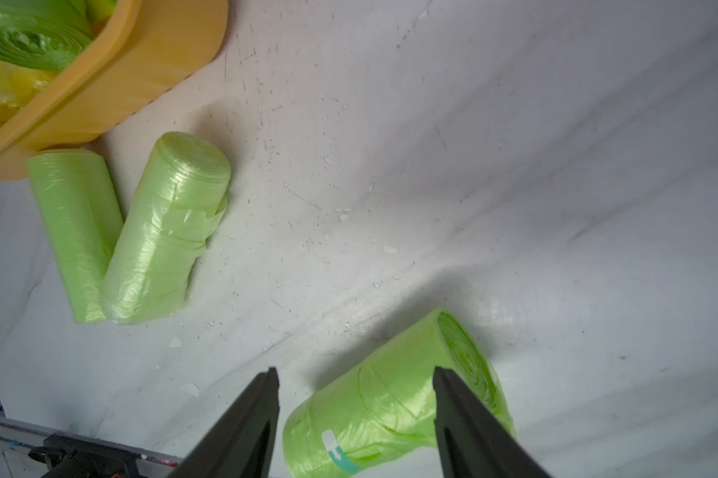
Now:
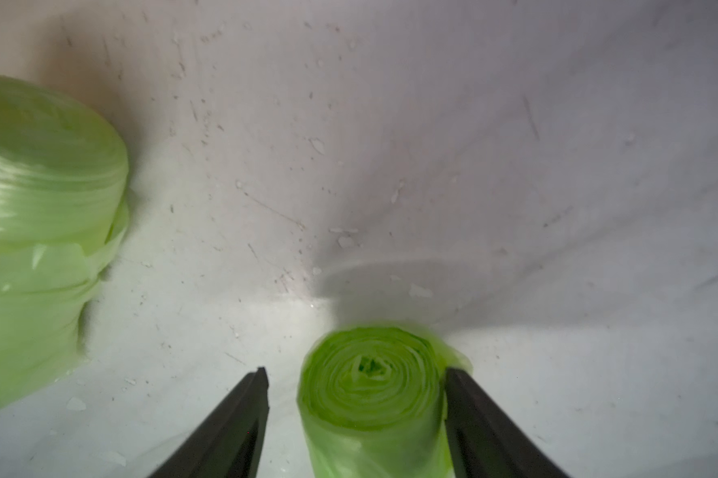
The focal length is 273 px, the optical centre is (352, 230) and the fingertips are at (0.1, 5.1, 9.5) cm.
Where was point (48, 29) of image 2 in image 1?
[202, 110]
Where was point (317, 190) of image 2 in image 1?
[327, 186]
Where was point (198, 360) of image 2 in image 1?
[253, 305]
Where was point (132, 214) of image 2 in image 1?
[228, 205]
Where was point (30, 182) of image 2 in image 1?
[193, 176]
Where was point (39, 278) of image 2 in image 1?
[184, 229]
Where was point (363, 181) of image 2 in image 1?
[352, 179]
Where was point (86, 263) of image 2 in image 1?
[204, 225]
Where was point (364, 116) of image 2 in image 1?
[352, 143]
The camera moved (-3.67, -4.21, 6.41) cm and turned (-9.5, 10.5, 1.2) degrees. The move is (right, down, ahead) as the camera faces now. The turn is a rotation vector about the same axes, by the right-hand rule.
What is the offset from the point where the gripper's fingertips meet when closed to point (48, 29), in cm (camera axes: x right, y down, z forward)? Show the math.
In image 1: (202, 110)
Lens distortion: small
With the camera's turn undone = (202, 110) rotated by (9.5, -10.5, -1.2) degrees = (104, 33)
Parallax in x = 104 − 48 = 56 px
Pixels from centre = 104 − 352 = -248 px
Depth = (focal length × move right − pixels from centre × move ahead) / parallax = (273 × (-3.67) − (-248) × 6.41) / 56 = (-1001.91 − (-1589.68)) / 56 = 587.77 / 56 = 10.5 cm
Right of the camera ≈ -11.8 cm
Down from the camera ≈ -7.3 cm
From the fingertips = (right, down, depth) − fingertips = (-11.8, -7.3, 10.5) − (0.1, 5.1, 9.5) = (-11.9, -12.4, 1.0) cm
Would closing now pinch that exact spot? no
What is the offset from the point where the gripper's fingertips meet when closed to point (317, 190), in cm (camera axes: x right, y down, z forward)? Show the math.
In image 1: (327, 186)
Lens distortion: small
With the camera's turn undone = (327, 186) rotated by (9.5, -10.5, -1.2) degrees = (271, 136)
Parallax in y = 136 − 190 = -54 px
Pixels from centre = 136 − 230 = -94 px
Depth = (focal length × move down − pixels from centre × move ahead) / parallax = (273 × (-4.21) − (-94) × 6.41) / (-54) = (-1149.33 − (-602.54)) / (-54) = -546.79 / (-54) = 10.1 cm
Right of the camera = (x − centre x) × depth / focal length = (317 − 352) × 10.1 / 273 = -1.3 cm
Down from the camera = (y − centre y) × depth / focal length = (190 − 230) × 10.1 / 273 = -1.5 cm
From the fingertips = (right, down, depth) − fingertips = (-1.3, -1.5, 10.1) − (0.1, 5.1, 9.5) = (-1.4, -6.6, 0.6) cm
Would closing now pinch that exact spot? no
